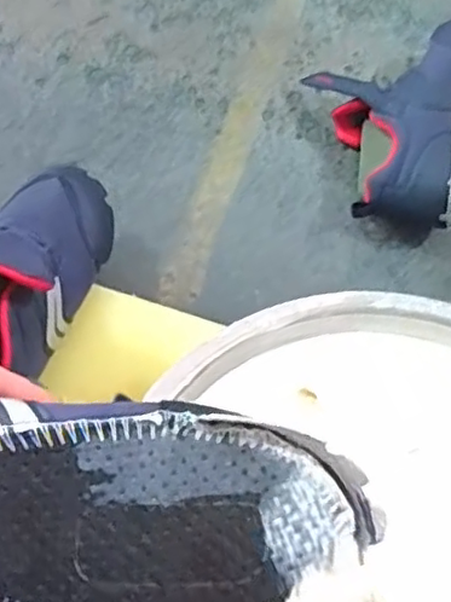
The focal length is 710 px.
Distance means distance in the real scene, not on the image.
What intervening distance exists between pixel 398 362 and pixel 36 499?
26.6 cm

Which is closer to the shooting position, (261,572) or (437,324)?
(261,572)

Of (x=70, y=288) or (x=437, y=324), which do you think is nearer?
(x=437, y=324)

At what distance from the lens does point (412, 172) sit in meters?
0.618

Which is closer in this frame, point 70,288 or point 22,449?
point 22,449

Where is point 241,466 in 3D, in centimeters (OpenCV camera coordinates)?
(0.6, 6.2, 27.7)

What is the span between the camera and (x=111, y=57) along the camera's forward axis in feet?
2.471

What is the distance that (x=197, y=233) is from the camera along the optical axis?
645 mm

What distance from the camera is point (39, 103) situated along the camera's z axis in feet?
2.345

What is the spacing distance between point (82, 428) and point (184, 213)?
1.358 feet

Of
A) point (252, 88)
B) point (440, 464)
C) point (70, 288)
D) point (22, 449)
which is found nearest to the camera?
point (22, 449)

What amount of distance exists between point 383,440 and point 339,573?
158 mm

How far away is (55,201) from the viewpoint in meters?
0.540

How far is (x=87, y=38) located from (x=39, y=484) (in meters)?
0.629

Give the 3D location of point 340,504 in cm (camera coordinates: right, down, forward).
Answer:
(4.5, 8.0, 29.5)

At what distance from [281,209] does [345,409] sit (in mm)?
269

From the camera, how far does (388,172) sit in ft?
2.058

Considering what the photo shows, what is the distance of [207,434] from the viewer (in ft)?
0.895

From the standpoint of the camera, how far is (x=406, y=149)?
62.9 cm

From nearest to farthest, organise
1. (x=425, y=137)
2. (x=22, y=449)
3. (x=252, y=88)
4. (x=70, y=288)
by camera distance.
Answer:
(x=22, y=449) → (x=70, y=288) → (x=425, y=137) → (x=252, y=88)

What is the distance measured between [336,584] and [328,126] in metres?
0.534

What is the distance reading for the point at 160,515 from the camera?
269 millimetres

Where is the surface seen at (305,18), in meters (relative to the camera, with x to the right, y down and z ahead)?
(0.095, -0.334, 0.809)
